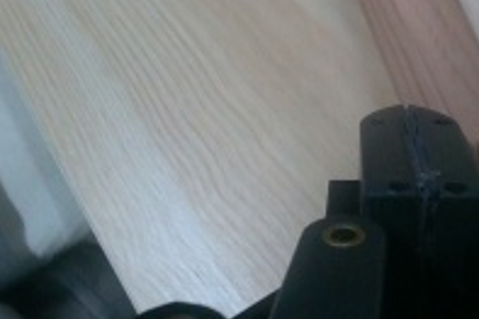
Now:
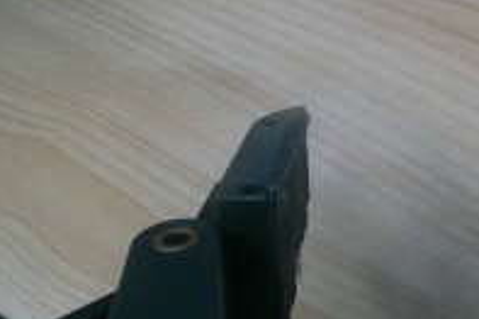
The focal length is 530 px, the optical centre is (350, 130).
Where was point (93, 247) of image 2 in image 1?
out of view
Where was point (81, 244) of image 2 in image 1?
out of view
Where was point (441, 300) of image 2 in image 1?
out of view
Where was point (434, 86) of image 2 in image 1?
out of view
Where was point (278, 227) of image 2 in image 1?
on the gripper
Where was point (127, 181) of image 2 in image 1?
out of view
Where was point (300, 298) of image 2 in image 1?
out of view
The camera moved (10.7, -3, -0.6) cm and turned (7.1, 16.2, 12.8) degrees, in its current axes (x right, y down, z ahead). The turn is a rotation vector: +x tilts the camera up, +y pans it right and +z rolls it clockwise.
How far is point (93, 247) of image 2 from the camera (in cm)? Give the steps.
In image 1: out of view, so can't triangulate
Estimated depth ≈ 14.0 cm
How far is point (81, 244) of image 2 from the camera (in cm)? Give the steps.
In image 1: out of view, so can't triangulate
Estimated depth ≈ 14.0 cm
